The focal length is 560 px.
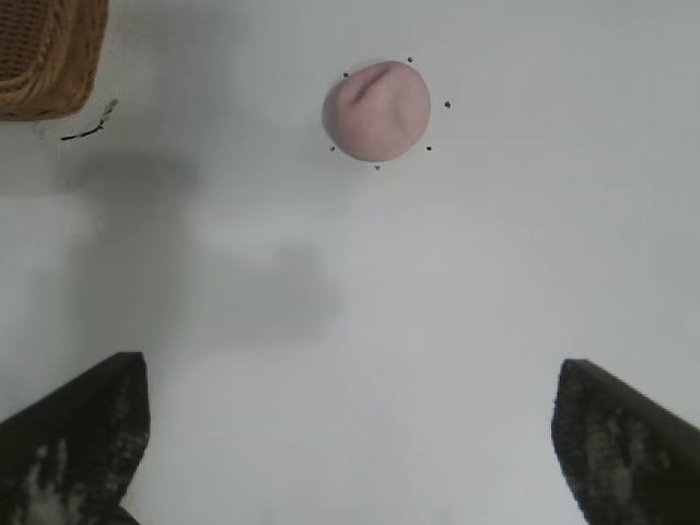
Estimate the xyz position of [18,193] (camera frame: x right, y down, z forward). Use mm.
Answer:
(-236, -40, 399)

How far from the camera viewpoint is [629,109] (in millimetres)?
398

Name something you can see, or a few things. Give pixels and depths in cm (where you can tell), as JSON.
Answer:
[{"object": "basket", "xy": [49, 56]}, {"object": "peach", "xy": [377, 109], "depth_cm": 36.2}]

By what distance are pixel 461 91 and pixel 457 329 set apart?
0.567ft

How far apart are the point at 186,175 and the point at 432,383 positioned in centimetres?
22.1

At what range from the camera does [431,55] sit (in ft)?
1.37

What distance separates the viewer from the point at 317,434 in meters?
0.35

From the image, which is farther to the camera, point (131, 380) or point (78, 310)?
point (78, 310)

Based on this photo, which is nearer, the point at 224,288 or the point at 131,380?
the point at 131,380

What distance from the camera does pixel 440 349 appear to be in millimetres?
359

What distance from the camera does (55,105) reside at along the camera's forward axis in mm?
373

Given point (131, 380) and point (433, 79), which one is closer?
point (131, 380)

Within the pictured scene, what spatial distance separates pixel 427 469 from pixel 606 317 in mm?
149

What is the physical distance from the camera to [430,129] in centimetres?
40.0

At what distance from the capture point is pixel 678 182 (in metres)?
0.38

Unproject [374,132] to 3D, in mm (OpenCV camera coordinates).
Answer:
(14, -77, 367)

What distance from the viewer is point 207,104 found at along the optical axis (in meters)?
0.41

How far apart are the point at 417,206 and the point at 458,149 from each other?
0.05 m
